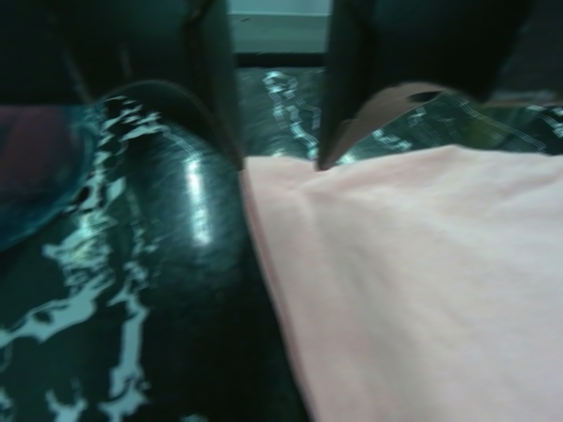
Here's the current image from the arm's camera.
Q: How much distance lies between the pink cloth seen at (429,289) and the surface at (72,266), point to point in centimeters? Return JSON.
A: {"value_cm": 14.5}
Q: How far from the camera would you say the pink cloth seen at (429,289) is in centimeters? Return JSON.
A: {"value_cm": 14.4}
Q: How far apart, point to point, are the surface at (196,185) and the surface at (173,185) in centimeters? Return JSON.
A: {"value_cm": 1.1}
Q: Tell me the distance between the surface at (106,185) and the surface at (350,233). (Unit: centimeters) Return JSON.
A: {"value_cm": 12.1}
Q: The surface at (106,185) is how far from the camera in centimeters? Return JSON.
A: {"value_cm": 17.0}
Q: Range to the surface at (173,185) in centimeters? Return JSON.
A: {"value_cm": 17.4}
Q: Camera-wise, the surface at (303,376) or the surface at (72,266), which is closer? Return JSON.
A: {"value": "surface at (303,376)"}
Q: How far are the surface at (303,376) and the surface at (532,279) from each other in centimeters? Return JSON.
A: {"value_cm": 11.5}
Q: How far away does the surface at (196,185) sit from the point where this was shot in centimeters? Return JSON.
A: {"value_cm": 17.6}
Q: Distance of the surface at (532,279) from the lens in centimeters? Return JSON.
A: {"value_cm": 15.2}
